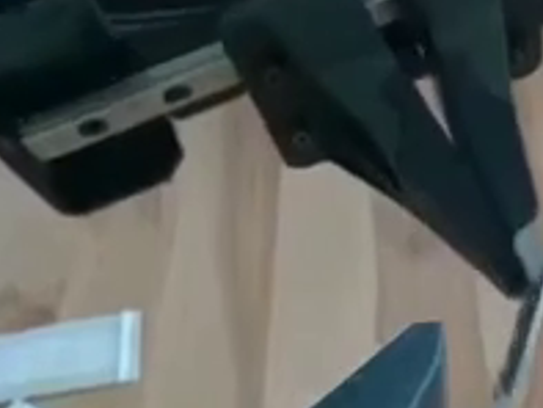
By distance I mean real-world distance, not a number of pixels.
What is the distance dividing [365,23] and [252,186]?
0.902ft

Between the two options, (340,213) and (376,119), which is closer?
(376,119)

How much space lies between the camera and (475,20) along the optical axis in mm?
183

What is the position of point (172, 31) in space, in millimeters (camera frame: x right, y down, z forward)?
(-21, -40, 220)

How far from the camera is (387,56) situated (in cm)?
18.6

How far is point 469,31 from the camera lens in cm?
18.3

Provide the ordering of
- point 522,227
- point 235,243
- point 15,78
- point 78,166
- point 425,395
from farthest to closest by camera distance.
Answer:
point 235,243 → point 78,166 → point 15,78 → point 522,227 → point 425,395

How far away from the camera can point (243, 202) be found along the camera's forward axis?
44.9 centimetres

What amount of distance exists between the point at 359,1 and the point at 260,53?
0.92 inches

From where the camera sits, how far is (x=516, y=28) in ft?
0.668

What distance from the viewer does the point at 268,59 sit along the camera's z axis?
0.194 m

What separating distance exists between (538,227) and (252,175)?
0.299 m

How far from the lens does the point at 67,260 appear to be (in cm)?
43.9

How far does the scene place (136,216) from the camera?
1.492ft

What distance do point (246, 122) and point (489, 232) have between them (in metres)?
0.334

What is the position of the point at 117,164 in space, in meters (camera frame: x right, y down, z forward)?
(-0.036, -0.010, 0.237)

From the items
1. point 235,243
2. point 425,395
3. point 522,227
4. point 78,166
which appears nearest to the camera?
point 425,395

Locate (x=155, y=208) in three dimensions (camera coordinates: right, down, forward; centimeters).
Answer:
(-5.2, 0.2, 45.8)

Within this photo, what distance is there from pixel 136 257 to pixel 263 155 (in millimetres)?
85

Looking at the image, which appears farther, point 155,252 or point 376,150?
point 155,252

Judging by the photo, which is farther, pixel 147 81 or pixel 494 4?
pixel 147 81

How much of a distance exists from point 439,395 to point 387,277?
305 mm

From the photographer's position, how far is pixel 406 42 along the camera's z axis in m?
0.208
